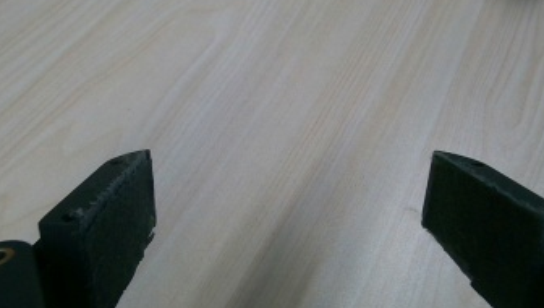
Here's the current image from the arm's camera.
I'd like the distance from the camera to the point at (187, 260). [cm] Around 14.6 centimeters.
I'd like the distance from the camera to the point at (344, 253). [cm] Around 15.3 centimeters.
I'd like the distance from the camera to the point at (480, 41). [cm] Around 20.8 centimeters.
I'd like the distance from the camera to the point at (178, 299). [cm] Around 14.0 centimeters.
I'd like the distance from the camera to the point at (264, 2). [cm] Around 20.5 centimeters.
